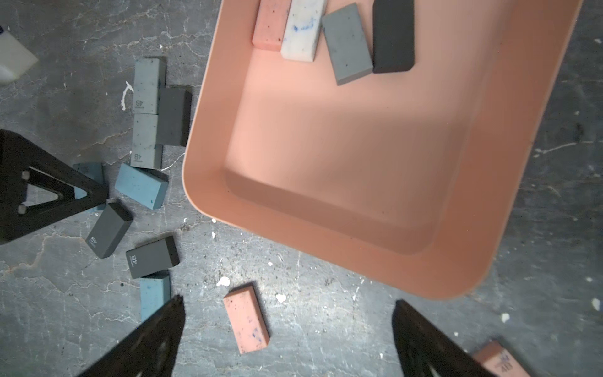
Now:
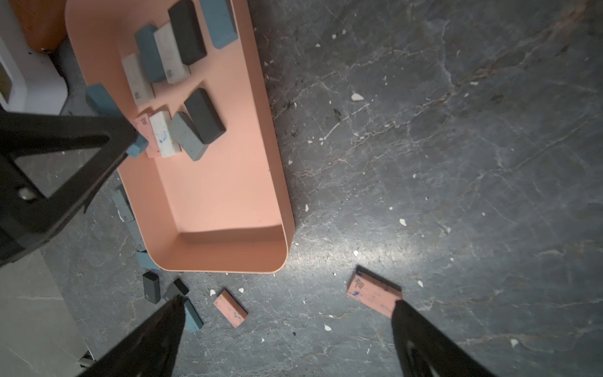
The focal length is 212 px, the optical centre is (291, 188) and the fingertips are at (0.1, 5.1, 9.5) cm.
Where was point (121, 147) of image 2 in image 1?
out of view
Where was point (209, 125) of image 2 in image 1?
[399, 48]
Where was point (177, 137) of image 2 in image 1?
[333, 36]
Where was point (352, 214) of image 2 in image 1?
[529, 263]
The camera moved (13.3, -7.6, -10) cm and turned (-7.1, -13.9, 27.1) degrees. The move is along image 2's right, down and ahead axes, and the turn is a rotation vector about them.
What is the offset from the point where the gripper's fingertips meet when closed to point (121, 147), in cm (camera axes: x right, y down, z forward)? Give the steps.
Same point in image 1: out of view, so can't triangulate
Estimated depth ~ 13.9 cm
Right of the camera ~ -11.1 cm
Down from the camera ~ -2.5 cm
From the fingertips = (right, down, depth) - fingertips = (-11.1, -2.5, 13.9) - (0.1, 5.1, 9.5) = (-11.2, -7.6, 4.4) cm
Would the fingertips close on that exact spot? no
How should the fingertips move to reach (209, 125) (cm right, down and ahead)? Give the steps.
Same point in image 1: (399, 48)
Lens distortion: small
Corrected for the turn = (399, 48) rotated by (7.1, 13.9, -27.1) degrees = (381, -74)
Disparity in y = -74 - 125 = -199 px
Pixels from centre = -74 - 188 = -262 px
Depth = (focal length * move down - pixels from centre * move ahead) / disparity = (212 * (-7.6) - (-262) * (-10)) / (-199) = (-1611.2 - 2620) / (-199) = -4231.2 / (-199) = 21.3 cm
Right of the camera ~ -8.2 cm
Down from the camera ~ -6.0 cm
From the fingertips = (right, down, depth) - fingertips = (-8.2, -6.0, 21.3) - (0.1, 5.1, 9.5) = (-8.3, -11.1, 11.8) cm
Would the fingertips close on that exact spot? no
